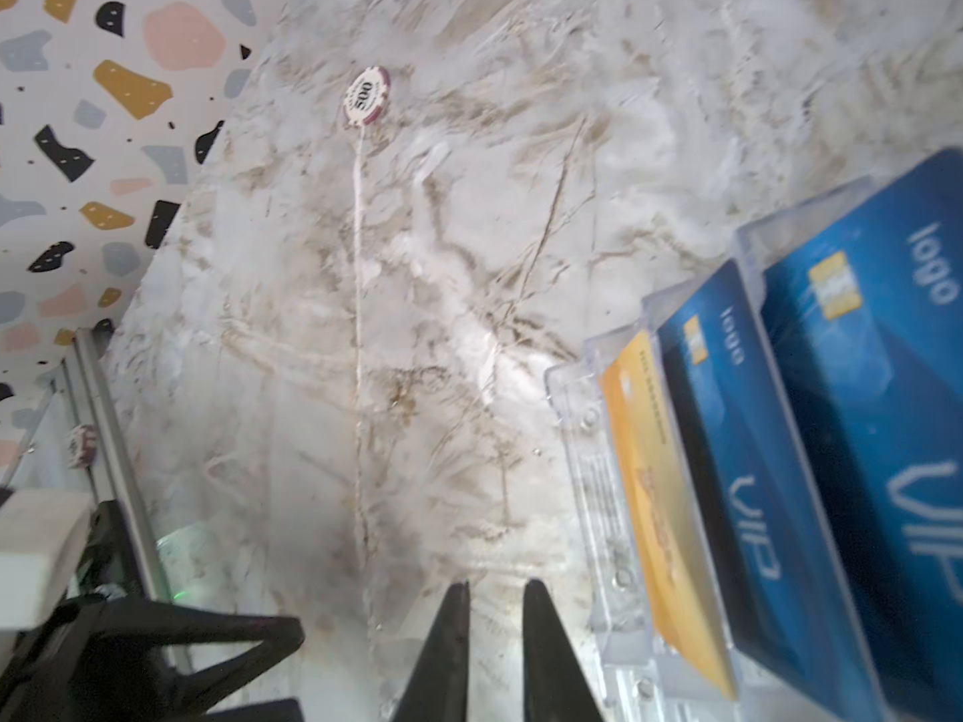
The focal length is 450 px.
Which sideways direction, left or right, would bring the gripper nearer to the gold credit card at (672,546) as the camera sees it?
right

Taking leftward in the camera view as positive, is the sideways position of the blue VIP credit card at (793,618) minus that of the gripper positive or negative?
negative

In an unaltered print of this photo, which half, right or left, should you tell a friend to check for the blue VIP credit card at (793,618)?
right

